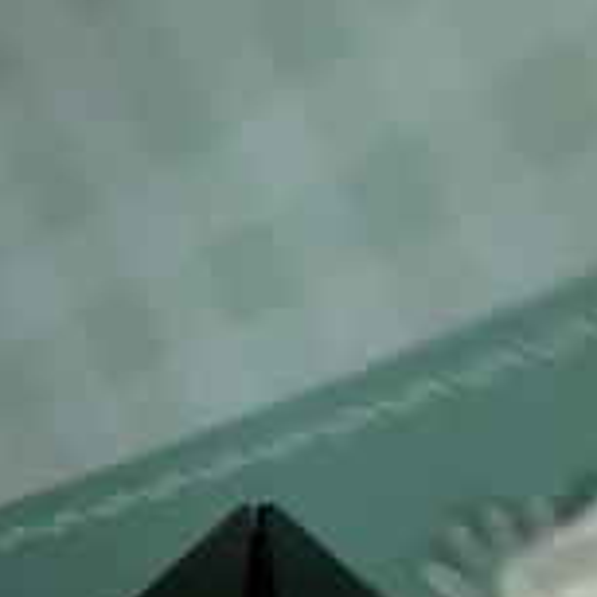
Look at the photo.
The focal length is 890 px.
**What's the distance between the spot at pixel column 83, row 142 and the spot at pixel column 411, row 310 in centimeters? Leave out the unit.**
19.3

**Camera-to-spot at pixel column 83, row 142 range in centimeters? Leave out the unit.**
47.0

**Less than 50 cm between the lens and the spot at pixel column 411, row 310?**
Yes

**Tell me if the spot at pixel column 169, row 489 is beyond 82 cm from the camera.**
No

**Measure how far the spot at pixel column 396, row 368 and the spot at pixel column 278, row 122 are from each other. (in centimeters) Leave out the unit.**
13.1

**The spot at pixel column 278, row 122 is how far from the camera in centimeters? Leave out the unit.**
43.9

**Quick one: depth of the spot at pixel column 267, row 208 in centimeters? Leave out the unit.**
44.3

**what's the real distance the spot at pixel column 267, row 208 to the spot at pixel column 169, row 489
(in centimeters) Leave out the unit.**
15.6

